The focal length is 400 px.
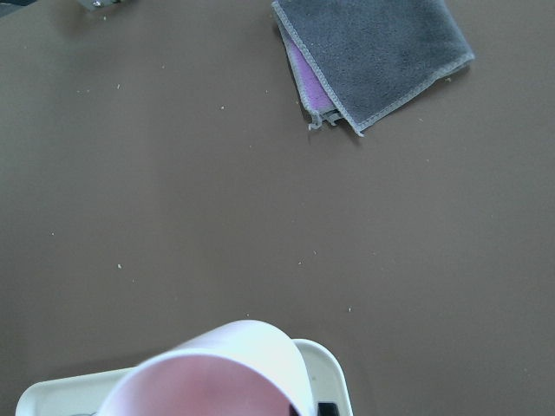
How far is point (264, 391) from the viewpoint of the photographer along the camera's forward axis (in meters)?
0.220

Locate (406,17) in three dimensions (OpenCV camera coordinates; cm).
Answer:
(9.9, -14.7, 31.1)

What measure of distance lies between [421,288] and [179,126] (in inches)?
9.69

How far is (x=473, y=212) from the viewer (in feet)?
0.980

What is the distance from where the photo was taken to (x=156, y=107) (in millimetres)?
369

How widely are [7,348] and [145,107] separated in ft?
0.888

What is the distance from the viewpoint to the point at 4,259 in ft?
1.301

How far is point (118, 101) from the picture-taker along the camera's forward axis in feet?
1.244

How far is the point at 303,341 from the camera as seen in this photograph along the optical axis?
12.34 inches

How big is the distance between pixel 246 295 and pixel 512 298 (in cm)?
20.1

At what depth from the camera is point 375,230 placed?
0.315m

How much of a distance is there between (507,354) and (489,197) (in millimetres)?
114

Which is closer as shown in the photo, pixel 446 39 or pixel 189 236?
pixel 446 39

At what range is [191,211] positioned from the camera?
1.159ft

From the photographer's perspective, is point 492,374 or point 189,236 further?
point 189,236

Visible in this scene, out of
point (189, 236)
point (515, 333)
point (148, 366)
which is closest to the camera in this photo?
point (148, 366)

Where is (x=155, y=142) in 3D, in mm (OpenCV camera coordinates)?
(-112, -59, 367)

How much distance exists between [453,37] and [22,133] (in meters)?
0.405

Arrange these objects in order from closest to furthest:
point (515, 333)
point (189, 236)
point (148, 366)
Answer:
point (148, 366)
point (515, 333)
point (189, 236)

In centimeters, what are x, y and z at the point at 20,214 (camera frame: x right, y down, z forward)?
(-25.6, 0.8, 39.6)

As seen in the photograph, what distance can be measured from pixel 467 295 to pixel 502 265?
3.3 centimetres

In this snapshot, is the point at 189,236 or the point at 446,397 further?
the point at 189,236

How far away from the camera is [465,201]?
0.301 meters
